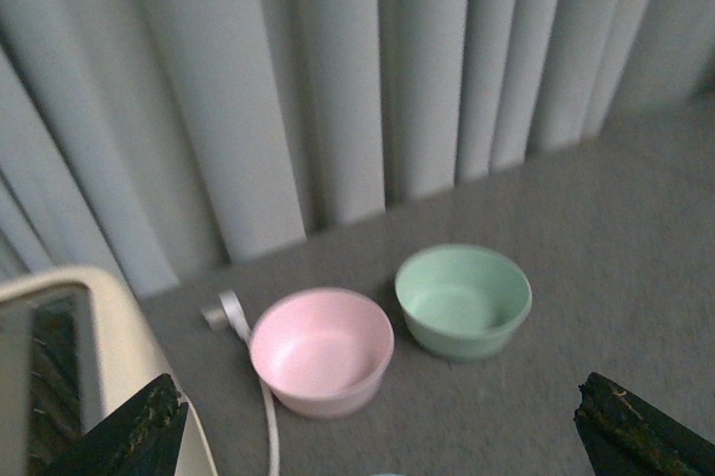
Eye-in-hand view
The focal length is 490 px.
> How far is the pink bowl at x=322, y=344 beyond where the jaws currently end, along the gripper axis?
The pink bowl at x=322, y=344 is 28.2 centimeters ahead.
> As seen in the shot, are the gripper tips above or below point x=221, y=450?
The gripper tips appear above point x=221, y=450 in the shot.
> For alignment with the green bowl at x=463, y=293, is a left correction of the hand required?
No.
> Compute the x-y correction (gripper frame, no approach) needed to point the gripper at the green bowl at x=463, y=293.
Shift 12.9 centimeters right and 18.6 centimeters down.
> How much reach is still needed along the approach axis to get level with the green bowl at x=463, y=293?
33.6 centimeters forward.
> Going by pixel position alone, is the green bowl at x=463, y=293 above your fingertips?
Yes.
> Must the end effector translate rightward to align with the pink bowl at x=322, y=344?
No.
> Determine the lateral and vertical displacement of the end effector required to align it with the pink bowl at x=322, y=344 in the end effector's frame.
It's 1.2 centimeters left and 20.8 centimeters down.
